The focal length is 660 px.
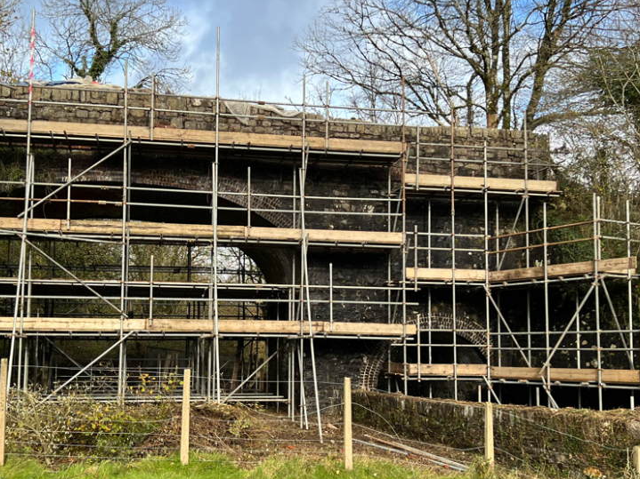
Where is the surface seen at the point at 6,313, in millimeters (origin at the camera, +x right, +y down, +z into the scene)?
(-6926, 1631, 14184)

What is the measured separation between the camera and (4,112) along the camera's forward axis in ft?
39.3

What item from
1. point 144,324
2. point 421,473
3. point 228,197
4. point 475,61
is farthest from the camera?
point 475,61

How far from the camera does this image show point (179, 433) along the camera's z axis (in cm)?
844

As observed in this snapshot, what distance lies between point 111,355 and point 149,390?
25.1 feet

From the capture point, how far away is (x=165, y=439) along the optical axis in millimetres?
8108

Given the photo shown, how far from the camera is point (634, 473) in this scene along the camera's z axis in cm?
662

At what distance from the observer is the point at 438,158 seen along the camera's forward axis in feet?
46.0

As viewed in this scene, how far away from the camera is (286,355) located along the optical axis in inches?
538

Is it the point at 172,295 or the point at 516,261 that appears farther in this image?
the point at 172,295

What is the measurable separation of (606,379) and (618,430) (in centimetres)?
480

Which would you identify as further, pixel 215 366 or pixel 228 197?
pixel 228 197

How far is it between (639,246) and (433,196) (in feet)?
13.6

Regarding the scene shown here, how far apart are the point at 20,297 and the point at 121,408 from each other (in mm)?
3234

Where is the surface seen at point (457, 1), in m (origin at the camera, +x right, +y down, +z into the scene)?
(3.90, -6.84, 19.77)

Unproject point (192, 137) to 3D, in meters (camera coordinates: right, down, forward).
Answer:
(-2.37, -1.89, 12.26)

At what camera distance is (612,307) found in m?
12.3

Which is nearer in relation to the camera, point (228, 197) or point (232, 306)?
point (228, 197)

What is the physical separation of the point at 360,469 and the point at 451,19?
1576cm

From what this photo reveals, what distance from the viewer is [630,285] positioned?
12.1 meters

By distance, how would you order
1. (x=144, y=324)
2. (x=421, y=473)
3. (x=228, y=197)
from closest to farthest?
(x=421, y=473), (x=144, y=324), (x=228, y=197)

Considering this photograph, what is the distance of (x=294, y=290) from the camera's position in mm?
13351

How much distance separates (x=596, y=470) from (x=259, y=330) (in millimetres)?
6071
